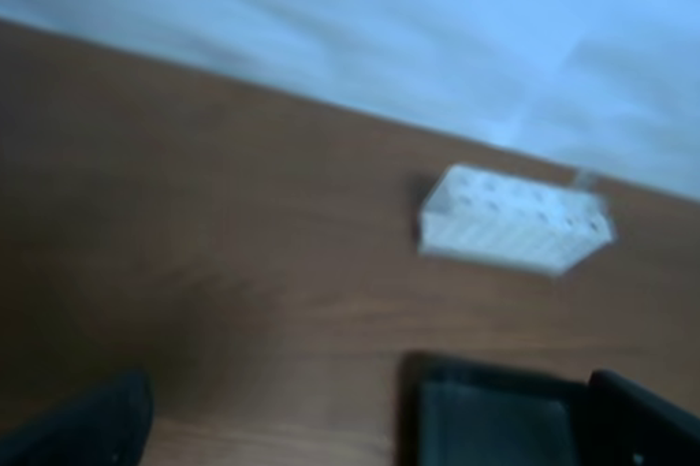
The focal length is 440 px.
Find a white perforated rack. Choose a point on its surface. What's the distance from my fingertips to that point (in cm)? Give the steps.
Where the fingertips would meet: at (364, 397), depth ≈ 9.6 cm
White perforated rack: at (502, 219), depth ≈ 44.5 cm
Forward = object depth - fingertip depth = 44.5 - 9.6 = 34.9 cm
Right of the fingertips ≈ 13.9 cm
Down from the fingertips ≈ -5.0 cm
Straight-line distance = √(forward² + right² + down²) = √(34.9² + 13.9² + (-5.0)²) = 37.9 cm
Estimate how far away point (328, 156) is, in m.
0.523
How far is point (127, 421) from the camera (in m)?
0.090
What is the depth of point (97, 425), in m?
0.081
